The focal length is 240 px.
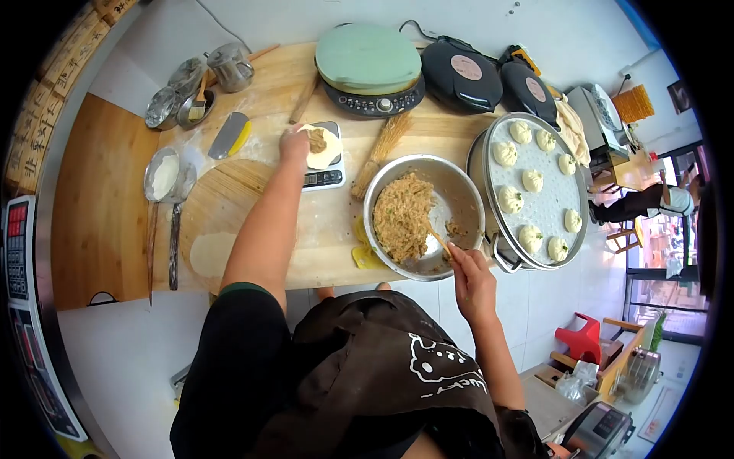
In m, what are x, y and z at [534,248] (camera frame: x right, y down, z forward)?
(0.426, 0.018, 0.445)

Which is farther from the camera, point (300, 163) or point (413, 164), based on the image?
point (413, 164)

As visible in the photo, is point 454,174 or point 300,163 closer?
point 300,163

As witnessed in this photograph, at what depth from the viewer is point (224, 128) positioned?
1.867 feet

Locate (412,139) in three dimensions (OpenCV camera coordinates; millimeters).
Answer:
(146, -269, 572)

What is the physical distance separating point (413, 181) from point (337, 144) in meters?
0.208

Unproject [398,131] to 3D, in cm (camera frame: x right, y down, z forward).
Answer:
(10.6, -28.3, 55.8)

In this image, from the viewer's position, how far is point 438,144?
0.580 m

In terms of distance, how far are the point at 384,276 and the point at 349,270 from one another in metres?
0.083

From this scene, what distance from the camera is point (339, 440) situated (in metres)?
0.139

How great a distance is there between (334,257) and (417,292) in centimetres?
102.0

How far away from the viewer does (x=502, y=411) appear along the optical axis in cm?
22.3

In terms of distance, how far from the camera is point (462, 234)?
1.703ft

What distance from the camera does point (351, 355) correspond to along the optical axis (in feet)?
0.758

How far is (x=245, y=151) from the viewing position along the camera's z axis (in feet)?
1.847

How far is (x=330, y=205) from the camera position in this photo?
21.94 inches

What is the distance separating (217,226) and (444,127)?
682mm

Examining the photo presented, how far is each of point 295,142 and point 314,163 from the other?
0.356 ft

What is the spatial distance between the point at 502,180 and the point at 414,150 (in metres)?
0.243

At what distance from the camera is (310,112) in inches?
22.32
